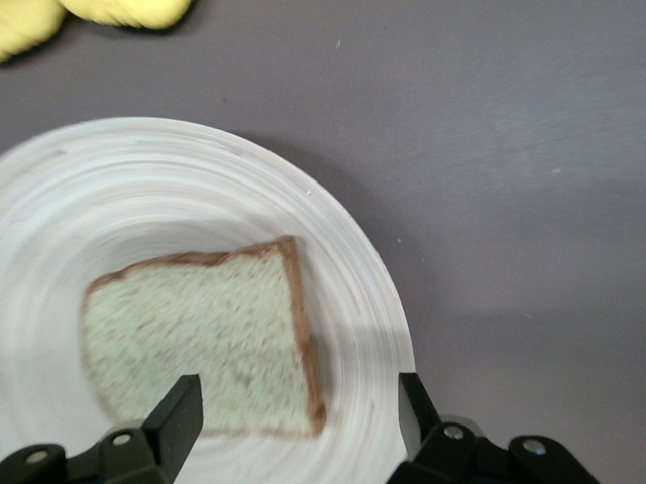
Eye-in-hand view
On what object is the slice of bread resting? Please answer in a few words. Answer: On a round plate.
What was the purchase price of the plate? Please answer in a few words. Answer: Cannot tell from the photo.
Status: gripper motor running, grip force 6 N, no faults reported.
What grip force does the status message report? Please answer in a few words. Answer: 6 N
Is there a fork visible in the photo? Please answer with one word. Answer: No
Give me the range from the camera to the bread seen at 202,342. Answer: 21.9 cm.
